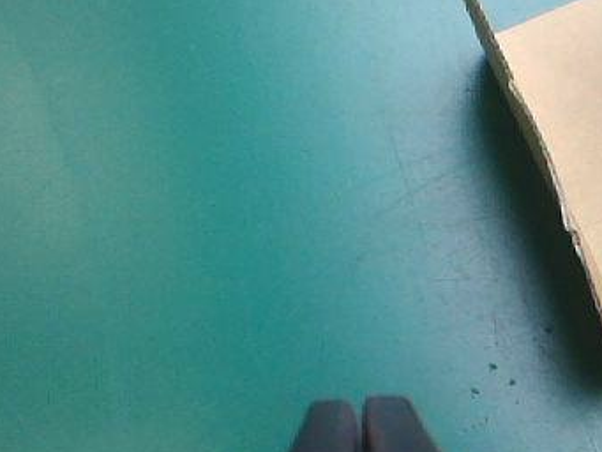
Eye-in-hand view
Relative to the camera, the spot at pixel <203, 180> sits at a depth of 42.2 centimetres.
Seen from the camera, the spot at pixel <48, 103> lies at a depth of 44.6 centimetres.
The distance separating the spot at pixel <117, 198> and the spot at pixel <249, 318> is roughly 8.9 centimetres.
